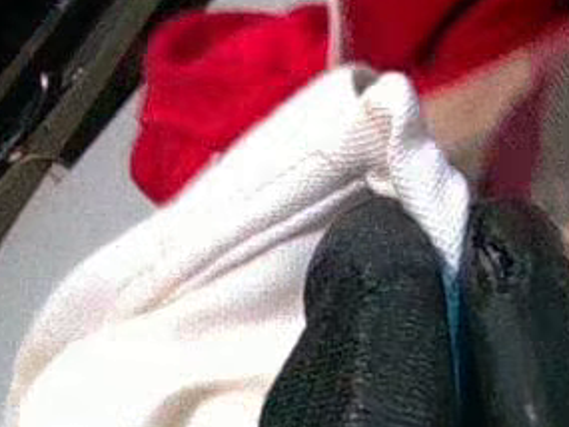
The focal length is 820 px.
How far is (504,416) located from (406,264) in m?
0.017

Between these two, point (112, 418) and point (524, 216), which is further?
point (112, 418)

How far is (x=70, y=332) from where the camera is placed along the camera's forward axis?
0.437ft

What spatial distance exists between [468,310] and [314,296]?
0.014 m

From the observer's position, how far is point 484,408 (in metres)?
0.064

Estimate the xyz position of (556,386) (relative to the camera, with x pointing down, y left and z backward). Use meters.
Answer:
(0.013, -0.021, -0.061)

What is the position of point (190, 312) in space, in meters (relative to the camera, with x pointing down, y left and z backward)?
(0.014, 0.013, -0.116)

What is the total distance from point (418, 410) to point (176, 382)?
0.060 meters

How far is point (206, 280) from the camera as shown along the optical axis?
0.379ft

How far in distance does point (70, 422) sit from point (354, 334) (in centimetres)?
7.0

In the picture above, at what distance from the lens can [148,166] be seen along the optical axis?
0.824 feet

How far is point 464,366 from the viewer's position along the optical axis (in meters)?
0.071

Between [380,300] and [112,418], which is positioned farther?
[112,418]

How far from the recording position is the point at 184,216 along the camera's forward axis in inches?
4.69

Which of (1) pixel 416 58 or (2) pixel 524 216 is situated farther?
(1) pixel 416 58

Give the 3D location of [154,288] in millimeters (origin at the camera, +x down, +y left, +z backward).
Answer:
(11, 18, -120)

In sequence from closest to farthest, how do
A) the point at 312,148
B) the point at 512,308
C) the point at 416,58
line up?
the point at 512,308 → the point at 312,148 → the point at 416,58

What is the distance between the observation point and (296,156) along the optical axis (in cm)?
10.5

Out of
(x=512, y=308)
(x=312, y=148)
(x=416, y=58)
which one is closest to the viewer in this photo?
(x=512, y=308)

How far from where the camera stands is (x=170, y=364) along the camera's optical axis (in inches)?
4.58

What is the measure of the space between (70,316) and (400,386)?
3.26 inches

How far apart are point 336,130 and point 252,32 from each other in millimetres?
162

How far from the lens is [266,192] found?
0.352 feet
